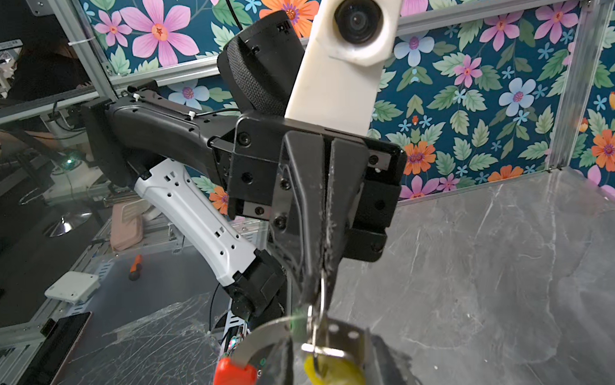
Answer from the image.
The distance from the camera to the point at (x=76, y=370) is 58.5 cm.
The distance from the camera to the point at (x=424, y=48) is 63.2 cm.
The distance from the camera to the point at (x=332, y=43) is 14.0 cm.
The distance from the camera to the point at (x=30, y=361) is 62.0 cm.
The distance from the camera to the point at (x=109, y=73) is 62.4 cm.
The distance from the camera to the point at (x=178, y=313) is 63.0 cm.
